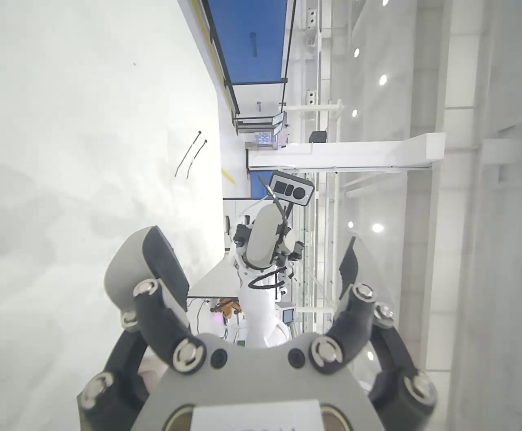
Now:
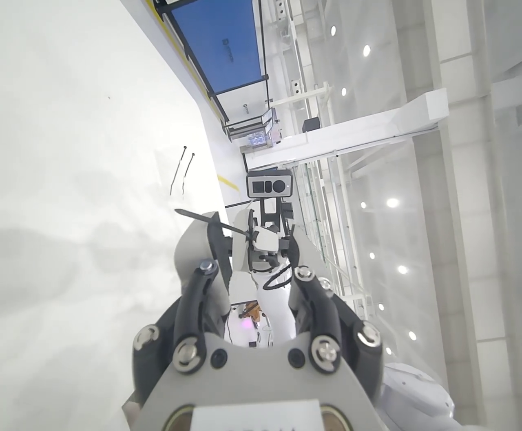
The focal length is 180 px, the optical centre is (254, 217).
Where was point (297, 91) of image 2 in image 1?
[311, 102]
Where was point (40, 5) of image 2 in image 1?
out of view
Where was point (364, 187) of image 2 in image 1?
[355, 208]
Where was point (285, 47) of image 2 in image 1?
[308, 56]
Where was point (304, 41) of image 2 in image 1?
[327, 55]
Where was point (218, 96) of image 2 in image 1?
[234, 87]
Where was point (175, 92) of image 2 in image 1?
[198, 73]
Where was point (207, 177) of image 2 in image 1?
[212, 166]
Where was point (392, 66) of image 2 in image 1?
[403, 100]
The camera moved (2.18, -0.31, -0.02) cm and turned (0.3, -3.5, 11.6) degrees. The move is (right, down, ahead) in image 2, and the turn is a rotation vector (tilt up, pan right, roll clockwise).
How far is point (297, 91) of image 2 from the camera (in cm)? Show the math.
Match in image 1: (311, 102)
Lens distortion: small
With the camera's turn undone = (311, 102) rotated by (-0.3, 3.5, -11.6) degrees = (298, 91)
Parallax in x = 298 - 297 = 1 px, too small to triangulate
Depth: about 381.6 cm
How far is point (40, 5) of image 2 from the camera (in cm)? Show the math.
Match in image 1: out of view, so can't triangulate
Depth: about 17.8 cm
